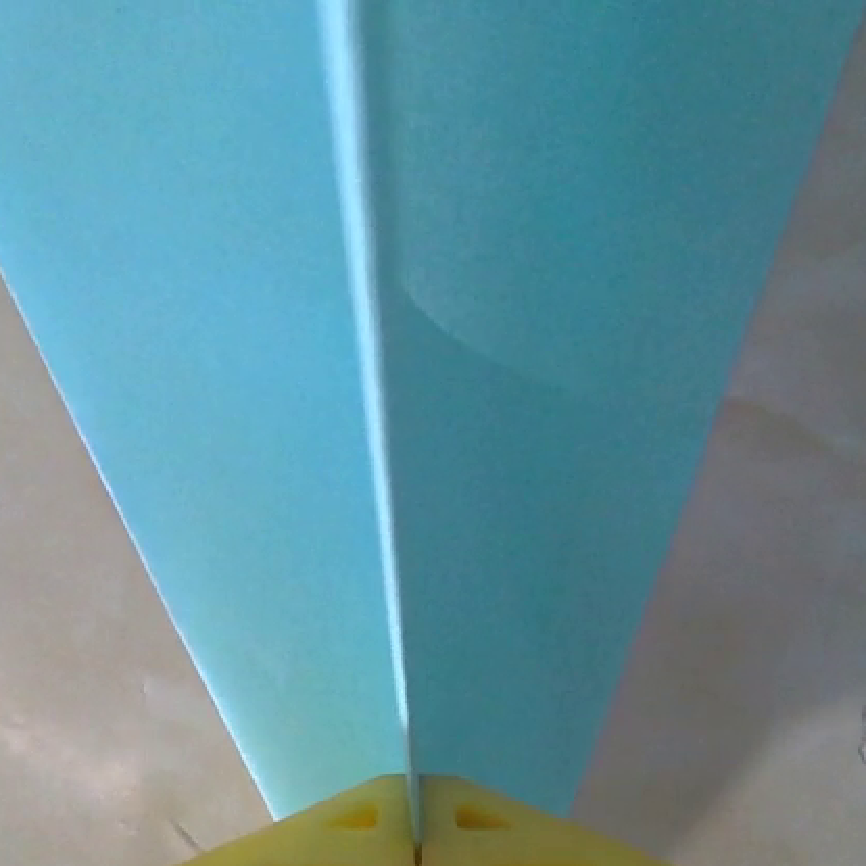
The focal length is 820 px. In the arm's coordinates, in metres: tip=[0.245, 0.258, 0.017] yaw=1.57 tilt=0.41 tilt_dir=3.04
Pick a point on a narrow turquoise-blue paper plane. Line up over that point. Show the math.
Narrow turquoise-blue paper plane: at (554, 314)
Where the gripper would land: (408, 786)
Offset right in the picture ≈ 0.017 m
Offset up in the picture ≈ 0.058 m
Picture right, in the arm's axes = (cos(yaw), sin(yaw)) = (cos(1.57), sin(1.57)) = (0.001, 1.000)
Picture up, in the arm's axes = (-sin(yaw), cos(yaw)) = (-1.000, 0.001)
Move = offset right × picture right + offset up × picture up = 0.017 × (0.001, 1.000) + 0.058 × (-1.000, 0.001) = (-0.058, 0.017) m
Target = tip + move = (0.245, 0.258) + (-0.058, 0.017) = (0.187, 0.275) m
Length of the move = √((-0.058)² + 0.017²) = 0.060 m
Lined up before moving (within 0.02 m)? 0.060 ≥ 0.02, so no
